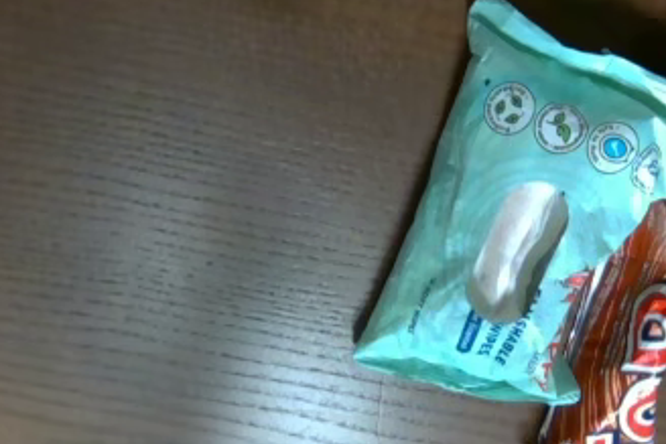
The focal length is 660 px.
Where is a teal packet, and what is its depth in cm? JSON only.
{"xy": [579, 136], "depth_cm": 17.9}
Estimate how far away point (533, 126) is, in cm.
18.2
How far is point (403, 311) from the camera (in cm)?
21.9
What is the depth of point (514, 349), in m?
0.20
